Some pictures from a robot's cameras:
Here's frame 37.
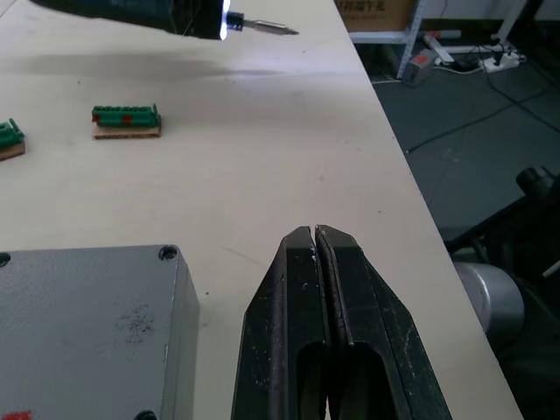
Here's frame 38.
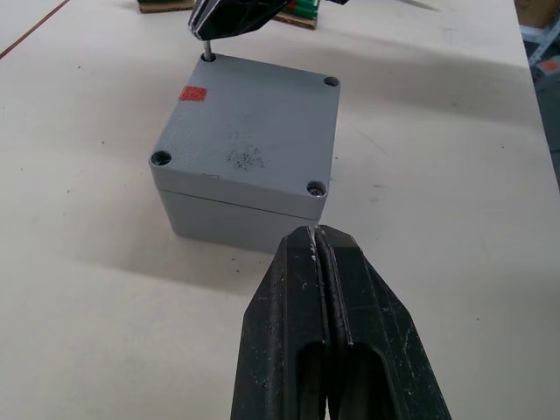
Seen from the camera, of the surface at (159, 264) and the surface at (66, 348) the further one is the surface at (159, 264).
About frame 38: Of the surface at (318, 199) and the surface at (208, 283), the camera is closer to the surface at (318, 199).
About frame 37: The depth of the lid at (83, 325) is 12.5 cm.
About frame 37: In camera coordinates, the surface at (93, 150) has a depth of 25.8 cm.
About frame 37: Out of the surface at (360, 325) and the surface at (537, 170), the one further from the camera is the surface at (537, 170).
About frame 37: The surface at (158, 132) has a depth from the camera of 27.1 cm.
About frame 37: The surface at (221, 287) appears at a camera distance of 19.5 cm.
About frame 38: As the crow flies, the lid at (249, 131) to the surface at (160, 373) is 10.8 cm.
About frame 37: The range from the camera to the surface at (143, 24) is 29.8 cm.
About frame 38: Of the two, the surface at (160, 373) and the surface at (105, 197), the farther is the surface at (105, 197).
